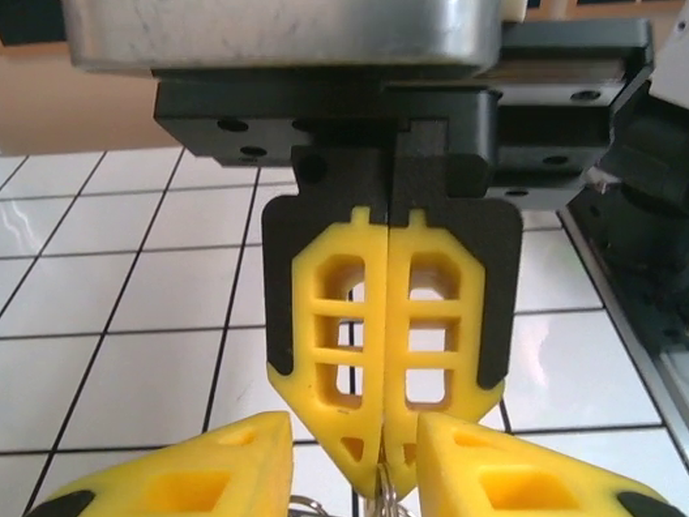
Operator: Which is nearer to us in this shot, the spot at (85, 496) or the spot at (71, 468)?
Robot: the spot at (85, 496)
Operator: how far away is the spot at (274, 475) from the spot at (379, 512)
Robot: about 5.1 cm
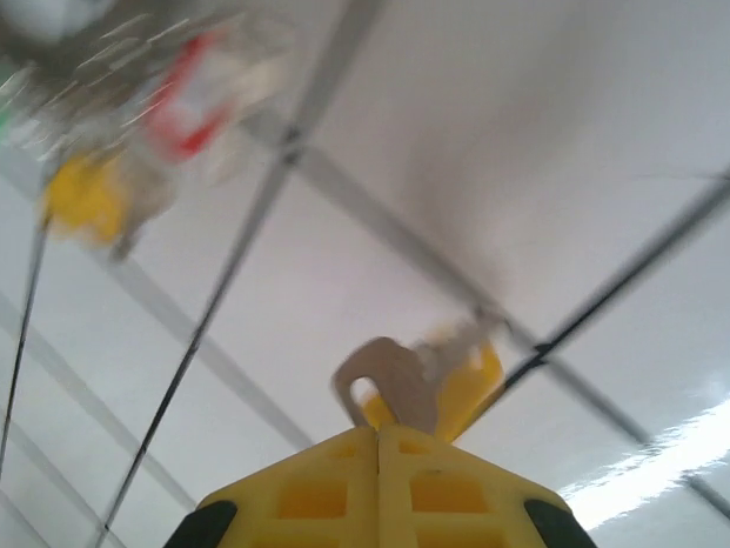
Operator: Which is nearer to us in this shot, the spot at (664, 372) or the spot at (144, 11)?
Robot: the spot at (664, 372)
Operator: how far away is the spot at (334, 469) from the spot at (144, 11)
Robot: about 16.4 cm
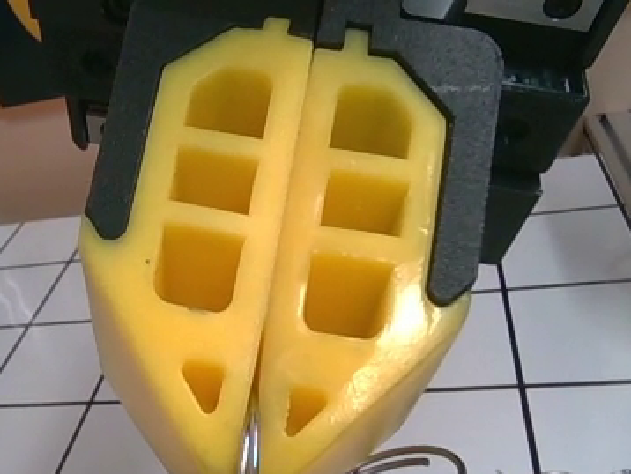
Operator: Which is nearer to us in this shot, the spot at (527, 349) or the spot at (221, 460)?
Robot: the spot at (221, 460)
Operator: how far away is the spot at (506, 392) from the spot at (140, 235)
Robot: about 39.3 cm
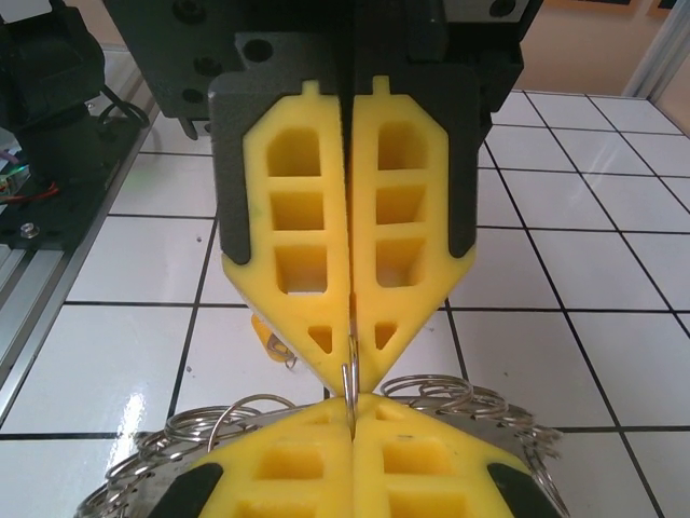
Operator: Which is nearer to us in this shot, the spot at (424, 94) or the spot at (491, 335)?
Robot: the spot at (424, 94)
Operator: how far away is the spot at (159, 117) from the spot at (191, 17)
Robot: about 46.8 cm
